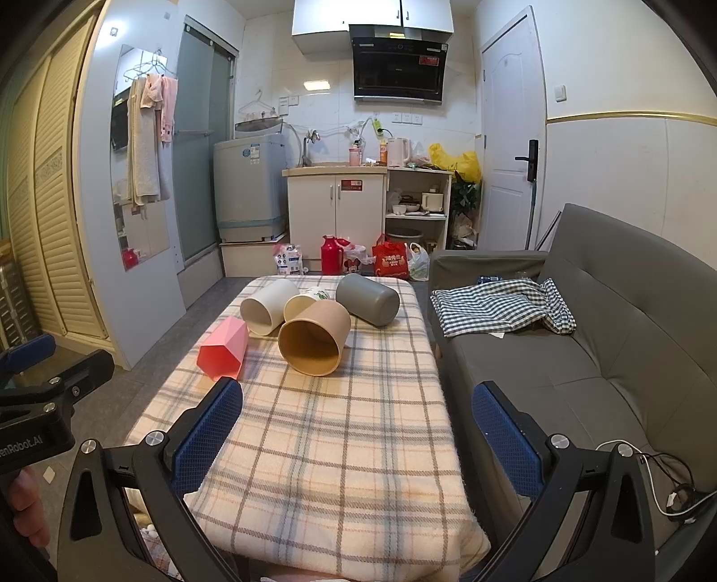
the spot at 448,238-the spot at 151,252 closer to camera:
The spot at 151,252.
the spot at 358,104 z-depth:
73.6 inches.
the spot at 181,356 range from camera:
44.8 inches.
the spot at 274,175 or the spot at 346,352 nearer camera:
The spot at 346,352.
